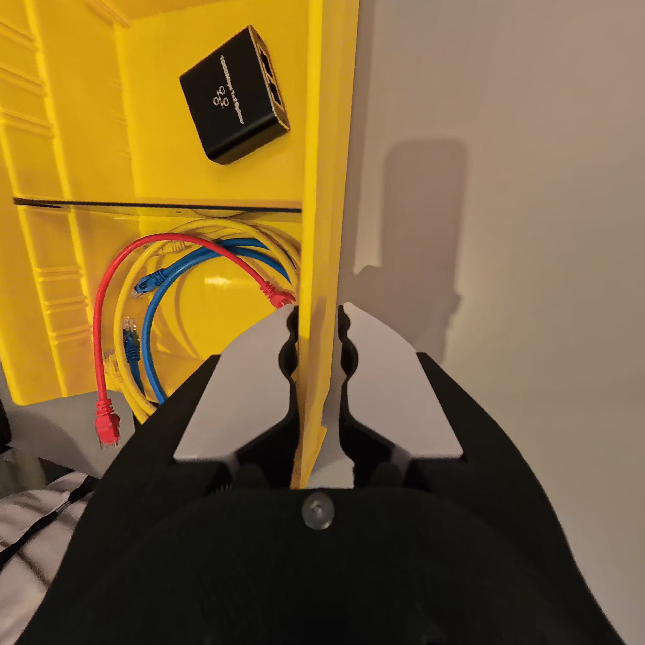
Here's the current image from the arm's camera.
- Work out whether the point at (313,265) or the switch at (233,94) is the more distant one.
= switch at (233,94)
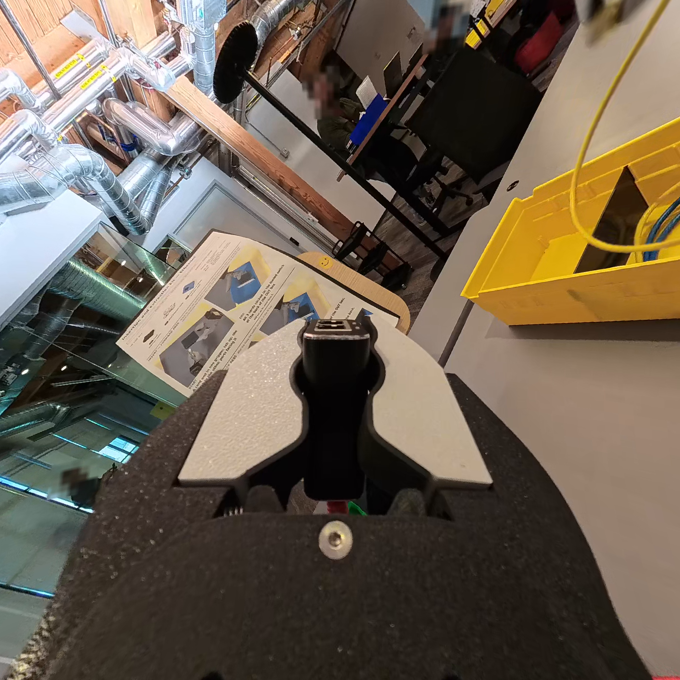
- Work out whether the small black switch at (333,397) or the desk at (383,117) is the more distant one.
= desk
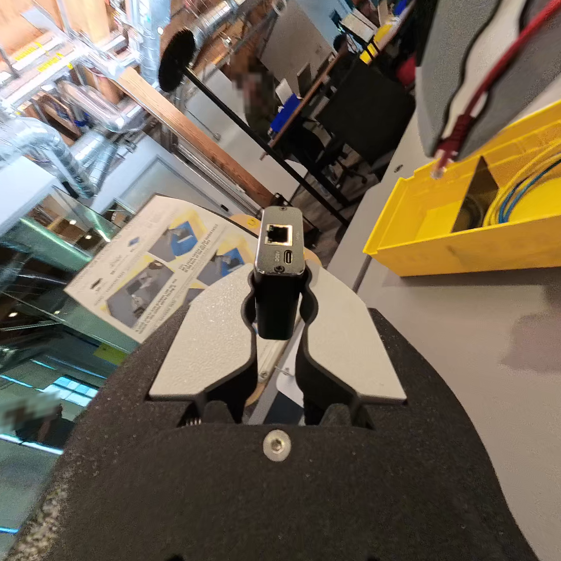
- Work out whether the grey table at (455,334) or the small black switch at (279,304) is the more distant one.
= grey table
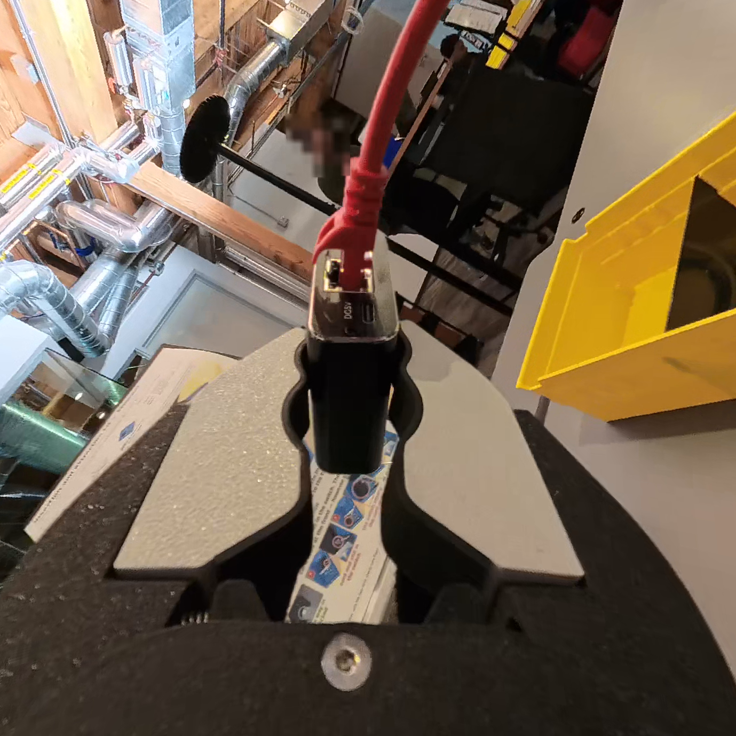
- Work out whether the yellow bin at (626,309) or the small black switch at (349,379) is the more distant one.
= yellow bin
